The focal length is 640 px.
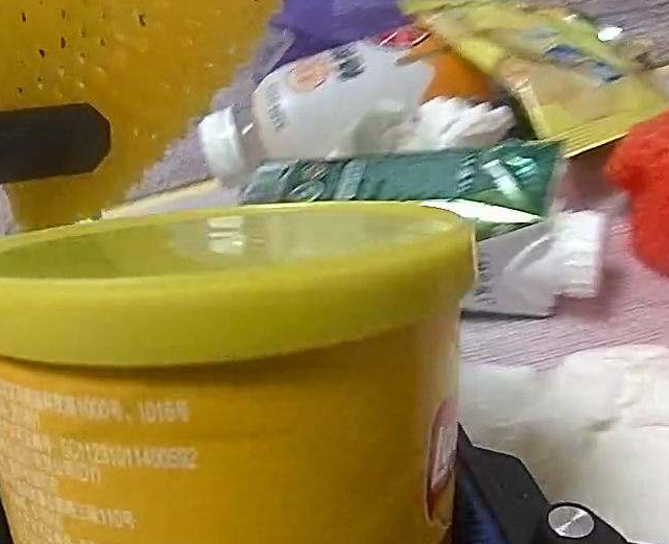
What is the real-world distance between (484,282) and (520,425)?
56 mm

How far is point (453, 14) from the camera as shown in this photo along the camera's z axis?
0.936 ft

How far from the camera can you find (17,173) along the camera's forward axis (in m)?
0.130

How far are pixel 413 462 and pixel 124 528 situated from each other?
0.110 ft

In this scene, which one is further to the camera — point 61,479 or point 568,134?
point 568,134

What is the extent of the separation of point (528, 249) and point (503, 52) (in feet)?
0.335

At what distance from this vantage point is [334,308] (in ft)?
0.198

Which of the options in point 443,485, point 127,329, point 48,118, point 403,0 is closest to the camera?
point 127,329

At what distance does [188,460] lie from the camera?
0.197 feet

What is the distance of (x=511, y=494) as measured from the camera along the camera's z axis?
92mm

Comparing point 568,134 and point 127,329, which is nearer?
point 127,329

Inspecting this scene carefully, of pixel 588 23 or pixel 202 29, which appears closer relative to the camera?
pixel 202 29

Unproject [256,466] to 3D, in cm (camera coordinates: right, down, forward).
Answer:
(-0.7, 1.9, 6.2)

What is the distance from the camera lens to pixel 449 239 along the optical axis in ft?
0.236

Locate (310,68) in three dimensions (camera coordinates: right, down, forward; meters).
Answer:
(-0.010, -0.094, 0.288)

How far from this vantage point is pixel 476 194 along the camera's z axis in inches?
7.95

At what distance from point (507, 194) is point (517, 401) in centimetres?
6.5

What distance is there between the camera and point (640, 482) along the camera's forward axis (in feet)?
0.483

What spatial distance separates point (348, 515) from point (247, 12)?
0.406ft

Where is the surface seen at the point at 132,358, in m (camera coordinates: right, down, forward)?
(-0.018, 0.008, 0.056)

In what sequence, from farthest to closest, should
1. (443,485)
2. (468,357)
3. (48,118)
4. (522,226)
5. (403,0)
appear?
(403,0) → (468,357) → (522,226) → (48,118) → (443,485)

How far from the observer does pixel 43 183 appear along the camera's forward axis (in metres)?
0.147

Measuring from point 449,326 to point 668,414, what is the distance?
0.367 feet
